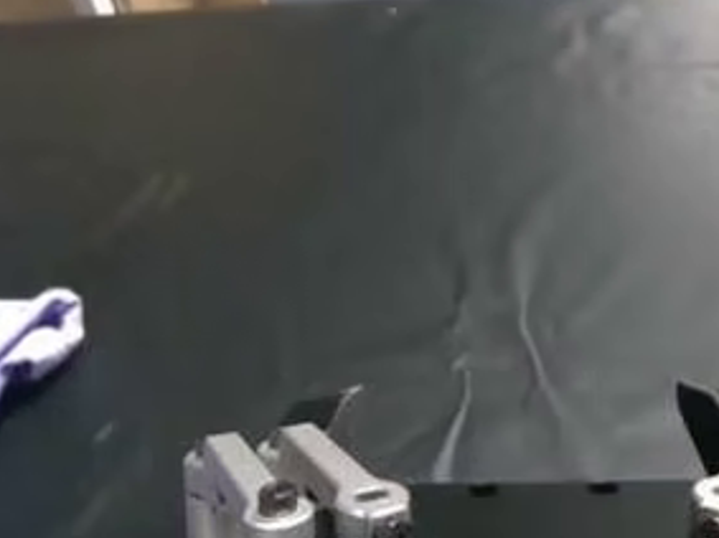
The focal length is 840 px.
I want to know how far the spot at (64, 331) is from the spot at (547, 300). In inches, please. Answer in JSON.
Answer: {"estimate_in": 8.2}
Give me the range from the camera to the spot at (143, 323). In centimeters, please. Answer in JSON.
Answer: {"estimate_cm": 39.2}
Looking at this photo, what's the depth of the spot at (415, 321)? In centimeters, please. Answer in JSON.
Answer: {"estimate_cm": 35.2}
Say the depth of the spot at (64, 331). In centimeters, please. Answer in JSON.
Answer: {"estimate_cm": 38.5}
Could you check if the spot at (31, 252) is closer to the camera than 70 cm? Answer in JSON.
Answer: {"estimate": true}
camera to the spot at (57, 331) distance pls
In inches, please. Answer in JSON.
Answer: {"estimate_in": 15.2}
